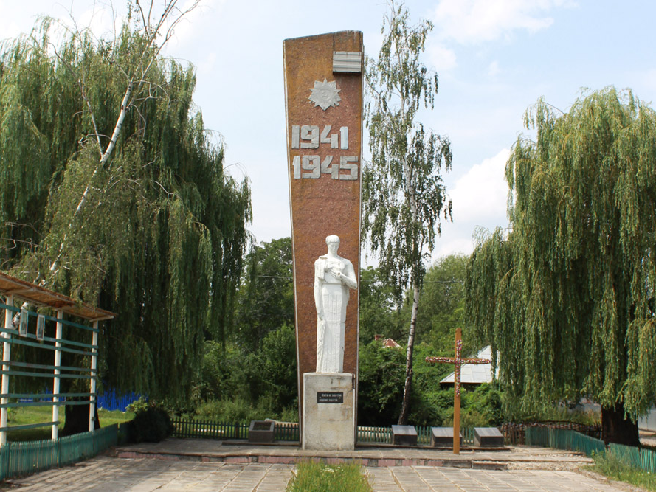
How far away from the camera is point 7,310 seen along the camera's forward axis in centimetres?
774

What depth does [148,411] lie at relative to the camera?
1309 centimetres

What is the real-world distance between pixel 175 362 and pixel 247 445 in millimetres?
2108

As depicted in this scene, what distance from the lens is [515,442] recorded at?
15.4m

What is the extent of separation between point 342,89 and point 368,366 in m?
10.1

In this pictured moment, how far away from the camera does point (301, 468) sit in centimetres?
622

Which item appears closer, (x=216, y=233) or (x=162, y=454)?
(x=162, y=454)

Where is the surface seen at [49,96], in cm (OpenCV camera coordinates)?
(-515, -276, 1210)

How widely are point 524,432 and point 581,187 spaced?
641 cm

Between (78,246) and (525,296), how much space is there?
8.14m

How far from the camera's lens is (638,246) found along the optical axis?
1161cm

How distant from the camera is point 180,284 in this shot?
1216cm

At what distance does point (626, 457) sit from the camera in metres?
9.84

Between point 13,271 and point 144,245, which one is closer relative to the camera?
point 13,271

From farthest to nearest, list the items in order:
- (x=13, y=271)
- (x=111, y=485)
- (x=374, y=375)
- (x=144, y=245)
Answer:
1. (x=374, y=375)
2. (x=144, y=245)
3. (x=13, y=271)
4. (x=111, y=485)

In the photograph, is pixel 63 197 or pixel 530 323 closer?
pixel 63 197

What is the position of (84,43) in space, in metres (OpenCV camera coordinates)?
(-4.84, -4.03, 12.99)

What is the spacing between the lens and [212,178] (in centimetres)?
1427

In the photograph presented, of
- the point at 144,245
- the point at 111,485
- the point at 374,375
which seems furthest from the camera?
the point at 374,375

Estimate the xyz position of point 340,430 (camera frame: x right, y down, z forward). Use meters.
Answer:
(0.22, 3.22, 11.40)

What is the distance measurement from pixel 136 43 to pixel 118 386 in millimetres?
6768

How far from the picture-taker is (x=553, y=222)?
1248cm

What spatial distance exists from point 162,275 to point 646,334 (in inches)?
347
